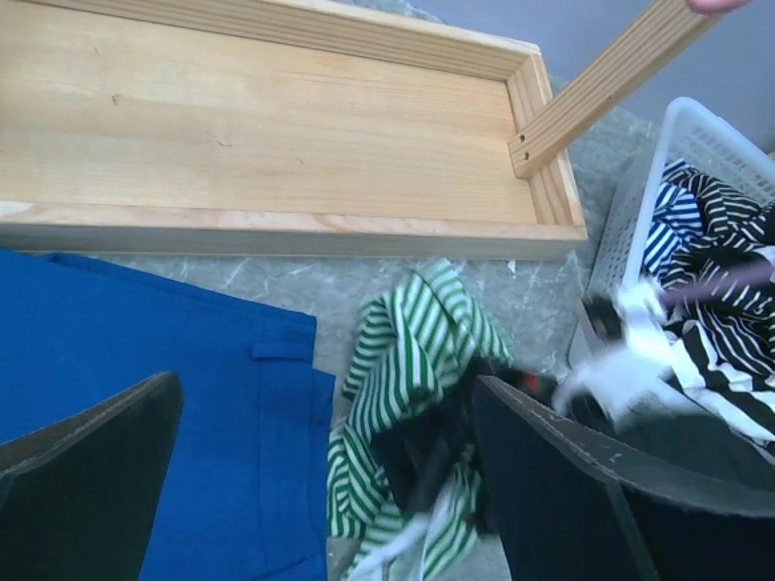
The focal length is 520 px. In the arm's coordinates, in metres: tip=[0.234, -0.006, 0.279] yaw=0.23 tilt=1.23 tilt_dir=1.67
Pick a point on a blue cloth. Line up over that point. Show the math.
Blue cloth: pixel (33, 339)
Where the gripper would land: (214, 449)
Error right in the image ≈ -0.122 m
Error up in the image ≈ 0.063 m
Image right, in the arm's axes = (cos(yaw), sin(yaw)) = (cos(0.23), sin(0.23)) = (0.974, 0.228)
Image up, in the arm's axes = (-sin(yaw), cos(yaw)) = (-0.228, 0.974)
Move = error right × image right + error up × image up = -0.122 × (0.974, 0.228) + 0.063 × (-0.228, 0.974) = (-0.133, 0.034) m
Goal = tip + move = (0.234, -0.006) + (-0.133, 0.034) = (0.101, 0.028) m
Length of the move = √((-0.133)² + 0.034²) = 0.137 m
Lined up before moving (within 0.02 m)? 0.137 ≥ 0.02, so no
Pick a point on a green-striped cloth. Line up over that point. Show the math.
Green-striped cloth: pixel (438, 327)
Where the gripper would land: (214, 449)
Error right in the image ≈ 0.142 m
Error up in the image ≈ 0.088 m
Image right, in the arm's axes = (cos(yaw), sin(yaw)) = (cos(0.23), sin(0.23)) = (0.974, 0.228)
Image up, in the arm's axes = (-sin(yaw), cos(yaw)) = (-0.228, 0.974)
Move = error right × image right + error up × image up = 0.142 × (0.974, 0.228) + 0.088 × (-0.228, 0.974) = (0.118, 0.118) m
Goal = tip + move = (0.234, -0.006) + (0.118, 0.118) = (0.352, 0.112) m
Length of the move = √(0.118² + 0.118²) = 0.167 m
Lined up before moving (within 0.02 m)? 0.167 ≥ 0.02, so no
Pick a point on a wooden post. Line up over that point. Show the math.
Wooden post: pixel (666, 27)
Where the gripper would land: (214, 449)
Error right in the image ≈ 0.289 m
Error up in the image ≈ 0.317 m
Image right, in the arm's axes = (cos(yaw), sin(yaw)) = (cos(0.23), sin(0.23)) = (0.974, 0.228)
Image up, in the arm's axes = (-sin(yaw), cos(yaw)) = (-0.228, 0.974)
Move = error right × image right + error up × image up = 0.289 × (0.974, 0.228) + 0.317 × (-0.228, 0.974) = (0.209, 0.375) m
Goal = tip + move = (0.234, -0.006) + (0.209, 0.375) = (0.443, 0.369) m
Length of the move = √(0.209² + 0.375²) = 0.429 m
Lined up before moving (within 0.02 m)? 0.429 ≥ 0.02, so no
